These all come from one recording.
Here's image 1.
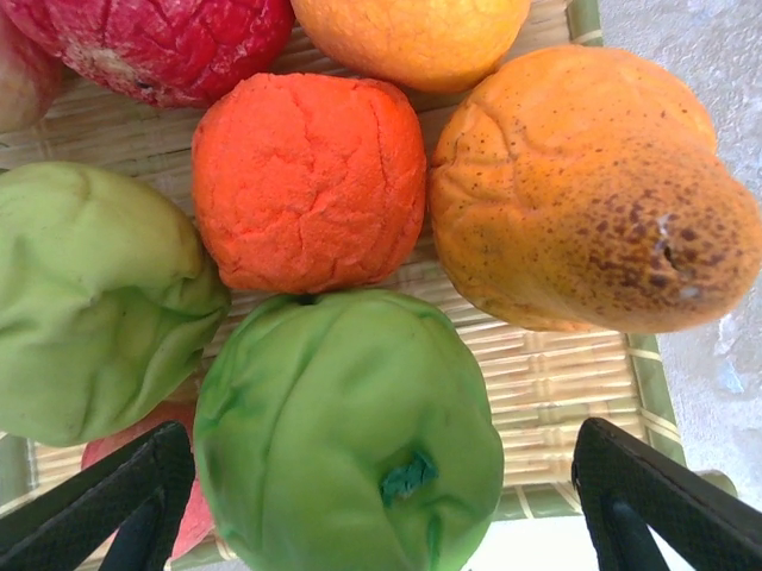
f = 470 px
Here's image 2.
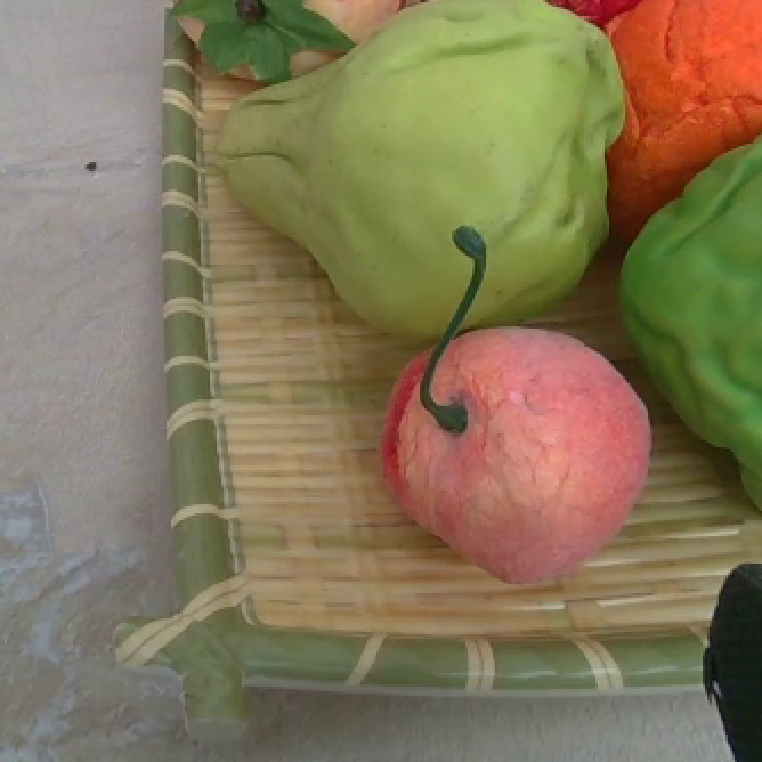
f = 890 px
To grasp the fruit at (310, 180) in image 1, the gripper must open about 2.1 inches.
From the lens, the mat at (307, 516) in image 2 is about 6.2 inches away.
